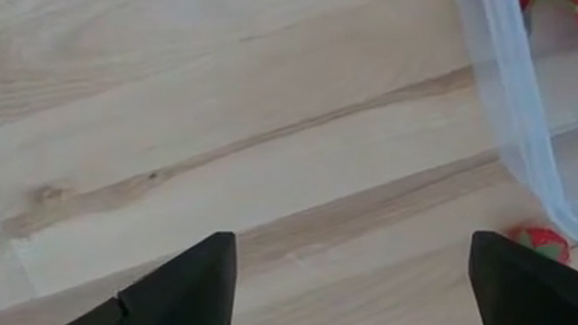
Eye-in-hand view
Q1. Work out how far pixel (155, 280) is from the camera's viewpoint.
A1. 0.081 meters

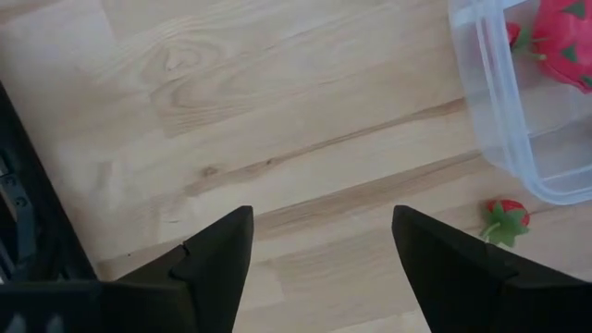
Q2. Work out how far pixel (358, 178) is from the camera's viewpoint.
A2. 0.272 meters

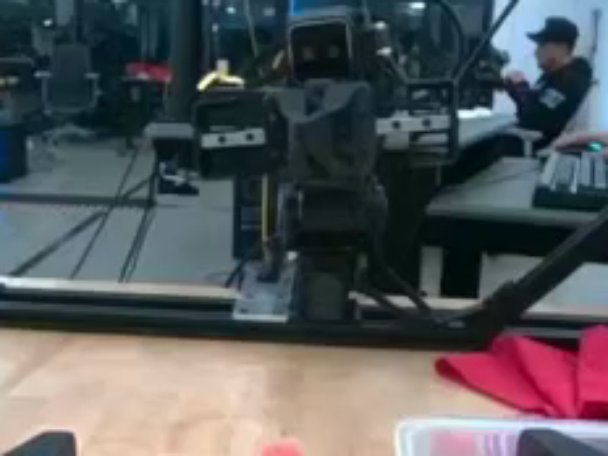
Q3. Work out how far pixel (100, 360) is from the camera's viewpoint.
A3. 0.689 meters

